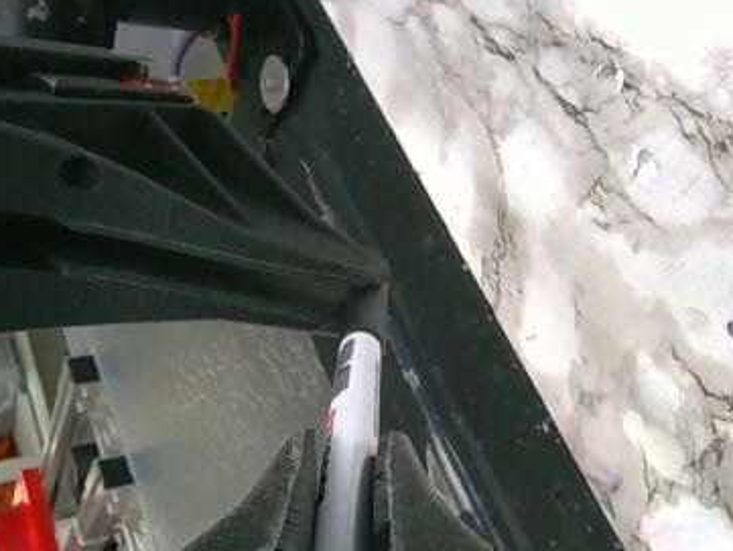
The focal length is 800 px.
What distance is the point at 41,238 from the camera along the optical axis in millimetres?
200

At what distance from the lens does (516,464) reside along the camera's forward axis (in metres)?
0.313

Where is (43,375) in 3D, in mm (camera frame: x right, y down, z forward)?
(-851, 264, 2097)

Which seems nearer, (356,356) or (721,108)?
(356,356)

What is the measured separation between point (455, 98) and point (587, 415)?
0.137m

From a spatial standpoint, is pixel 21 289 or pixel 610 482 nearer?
pixel 21 289

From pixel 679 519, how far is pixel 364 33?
0.250m

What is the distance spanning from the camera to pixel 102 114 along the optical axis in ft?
0.692

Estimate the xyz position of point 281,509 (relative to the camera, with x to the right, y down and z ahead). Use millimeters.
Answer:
(-11, 30, 101)

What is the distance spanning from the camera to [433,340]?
353 mm

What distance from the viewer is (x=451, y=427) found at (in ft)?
1.134

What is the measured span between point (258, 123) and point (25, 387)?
182.9 centimetres

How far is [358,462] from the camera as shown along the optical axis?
0.441ft

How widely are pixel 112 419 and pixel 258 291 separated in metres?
0.620

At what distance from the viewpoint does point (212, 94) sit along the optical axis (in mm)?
502

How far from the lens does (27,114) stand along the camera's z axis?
0.194 metres

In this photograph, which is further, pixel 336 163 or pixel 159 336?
pixel 159 336

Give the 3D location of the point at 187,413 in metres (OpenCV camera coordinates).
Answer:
(-0.137, 0.106, 0.607)

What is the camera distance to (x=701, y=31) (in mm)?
236

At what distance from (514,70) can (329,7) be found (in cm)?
13.5

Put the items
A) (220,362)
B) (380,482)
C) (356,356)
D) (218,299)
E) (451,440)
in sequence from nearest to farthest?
1. (380,482)
2. (356,356)
3. (218,299)
4. (451,440)
5. (220,362)

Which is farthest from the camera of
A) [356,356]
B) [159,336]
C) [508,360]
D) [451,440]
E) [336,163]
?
[159,336]

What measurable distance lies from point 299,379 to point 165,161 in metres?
0.249
